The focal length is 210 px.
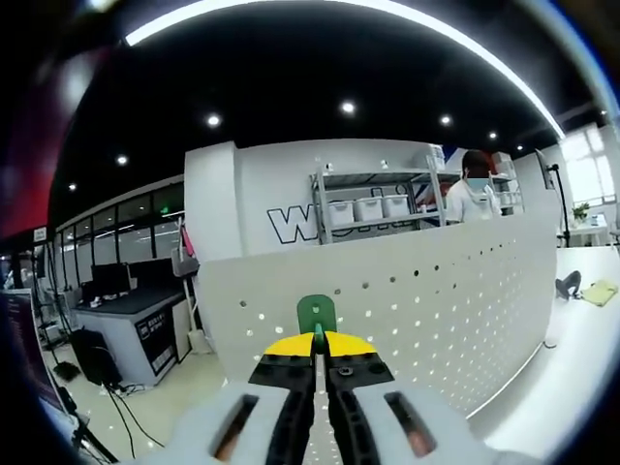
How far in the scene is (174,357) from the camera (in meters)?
1.534

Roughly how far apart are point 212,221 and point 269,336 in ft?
7.769

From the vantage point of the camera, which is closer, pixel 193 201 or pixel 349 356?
pixel 349 356

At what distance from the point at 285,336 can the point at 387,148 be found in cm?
331.5

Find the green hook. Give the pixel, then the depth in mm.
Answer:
(316, 313), 127 mm

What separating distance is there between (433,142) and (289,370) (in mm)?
4233

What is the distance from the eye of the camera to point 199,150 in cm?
221.7

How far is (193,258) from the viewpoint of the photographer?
2024 mm

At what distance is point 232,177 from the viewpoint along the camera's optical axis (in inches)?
89.22

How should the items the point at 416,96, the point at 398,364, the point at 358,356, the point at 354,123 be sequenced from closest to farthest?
the point at 358,356, the point at 398,364, the point at 416,96, the point at 354,123

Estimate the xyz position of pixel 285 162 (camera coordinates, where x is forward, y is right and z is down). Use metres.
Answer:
(2.636, -0.408, -1.025)

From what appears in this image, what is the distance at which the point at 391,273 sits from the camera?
168mm

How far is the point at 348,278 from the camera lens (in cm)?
16.4

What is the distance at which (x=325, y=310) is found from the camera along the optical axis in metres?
0.127

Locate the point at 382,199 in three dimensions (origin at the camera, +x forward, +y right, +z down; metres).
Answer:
(2.177, 0.748, -0.430)

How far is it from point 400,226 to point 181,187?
3.538 m

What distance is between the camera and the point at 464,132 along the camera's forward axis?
2.838 metres

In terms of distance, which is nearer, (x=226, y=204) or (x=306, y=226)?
(x=226, y=204)
